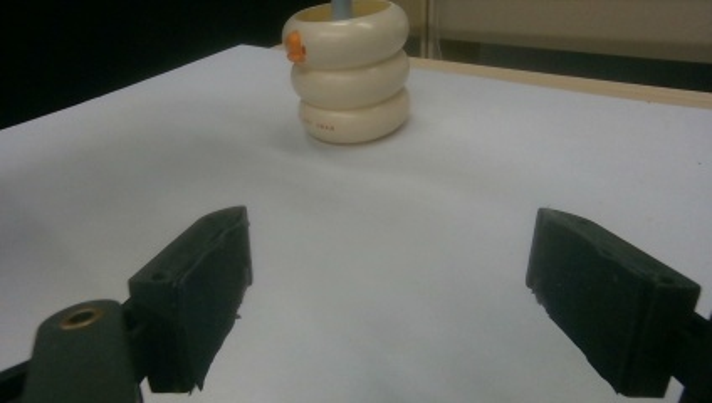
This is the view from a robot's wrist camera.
> Distance of pixel [329, 62] relative to pixel [654, 356] (centimeters)? Return JSON.
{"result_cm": 25.9}
> I'd like the distance from the camera to pixel [654, 356]. Report lengths in centimeters. Return JSON.
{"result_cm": 6.7}
> Tell me the distance from the viewpoint to pixel [49, 177]. Report lengths in centimeters. Return JSON.
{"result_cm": 32.8}
